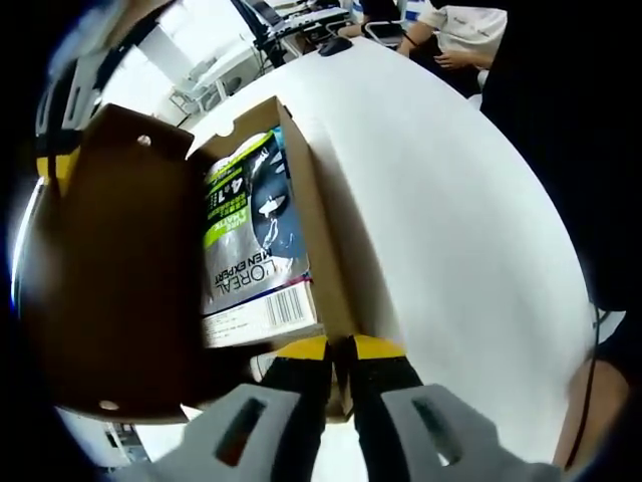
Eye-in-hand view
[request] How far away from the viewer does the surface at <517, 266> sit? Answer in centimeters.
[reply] Approx. 14.9 centimeters.
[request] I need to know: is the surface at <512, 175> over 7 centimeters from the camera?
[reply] Yes.
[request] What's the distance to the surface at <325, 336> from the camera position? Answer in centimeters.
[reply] Approx. 10.2 centimeters.
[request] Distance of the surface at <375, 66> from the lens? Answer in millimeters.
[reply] Approx. 323 millimeters.
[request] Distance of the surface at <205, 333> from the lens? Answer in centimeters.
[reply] Approx. 15.2 centimeters.
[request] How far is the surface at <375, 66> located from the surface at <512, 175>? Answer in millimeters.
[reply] Approx. 346 millimeters.
